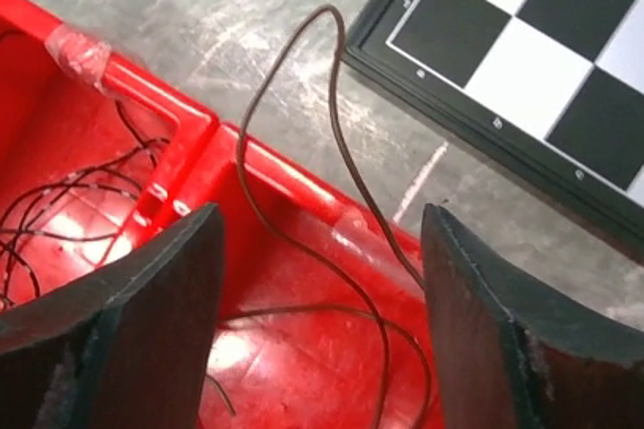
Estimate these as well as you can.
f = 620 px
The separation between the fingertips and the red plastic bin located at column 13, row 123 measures 197 millimetres.
